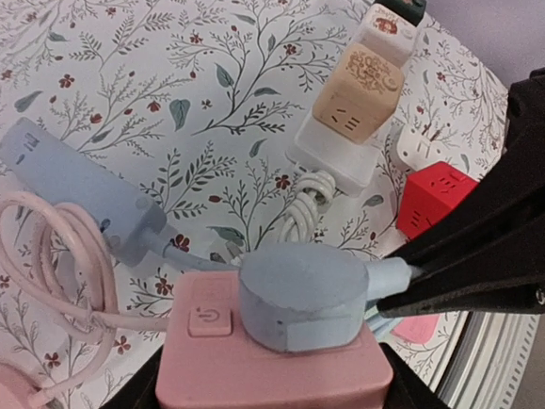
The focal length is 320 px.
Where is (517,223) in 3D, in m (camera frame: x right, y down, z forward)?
(0.078, 0.007, 0.082)

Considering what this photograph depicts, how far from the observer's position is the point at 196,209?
0.258 m

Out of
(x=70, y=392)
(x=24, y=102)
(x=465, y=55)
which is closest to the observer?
(x=70, y=392)

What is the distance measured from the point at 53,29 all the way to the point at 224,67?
210 millimetres

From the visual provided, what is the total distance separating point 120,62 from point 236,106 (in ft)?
0.426

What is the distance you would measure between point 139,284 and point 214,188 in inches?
3.94

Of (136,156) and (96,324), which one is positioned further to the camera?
(136,156)

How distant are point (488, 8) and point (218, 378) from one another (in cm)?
65.1

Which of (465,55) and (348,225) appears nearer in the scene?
(348,225)

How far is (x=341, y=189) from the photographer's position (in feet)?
0.952

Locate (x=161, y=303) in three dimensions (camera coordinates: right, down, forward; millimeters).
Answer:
(-85, 77, 230)

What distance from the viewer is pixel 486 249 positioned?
78mm

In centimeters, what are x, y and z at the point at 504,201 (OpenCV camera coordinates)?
(6.8, -0.1, 7.8)

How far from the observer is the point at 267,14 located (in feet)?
1.125

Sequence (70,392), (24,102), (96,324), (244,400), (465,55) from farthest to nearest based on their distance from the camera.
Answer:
(465,55)
(24,102)
(70,392)
(96,324)
(244,400)

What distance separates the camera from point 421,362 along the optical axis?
0.270 meters

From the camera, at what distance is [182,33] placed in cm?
30.4

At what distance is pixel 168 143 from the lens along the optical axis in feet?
0.876

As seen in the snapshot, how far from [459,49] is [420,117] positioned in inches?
9.00

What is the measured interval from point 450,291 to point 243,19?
14.05 inches

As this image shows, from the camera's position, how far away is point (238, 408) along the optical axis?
0.062m

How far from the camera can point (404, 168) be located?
31.7 centimetres

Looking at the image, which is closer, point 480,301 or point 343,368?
point 343,368
